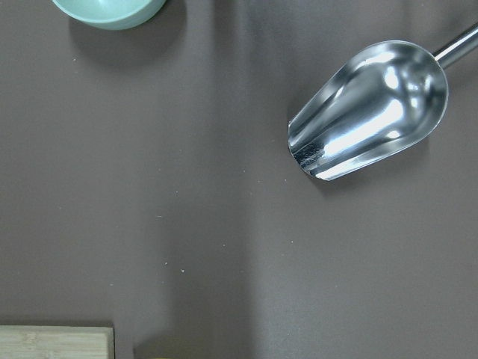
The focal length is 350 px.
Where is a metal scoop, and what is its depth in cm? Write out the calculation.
Position in the image: (369, 111)
Endpoints: (364, 48), (412, 145)
Size in pixels = √((412 − 364)² + (145 − 48)²) = 108 px
Actual size ≈ 10.1 cm
Depth = focal length × actual size / size in pixels = 350 × 10.1 / 108 = 32.7 cm
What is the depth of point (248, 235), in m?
0.361
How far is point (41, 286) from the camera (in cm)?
38.0
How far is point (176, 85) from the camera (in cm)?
37.5
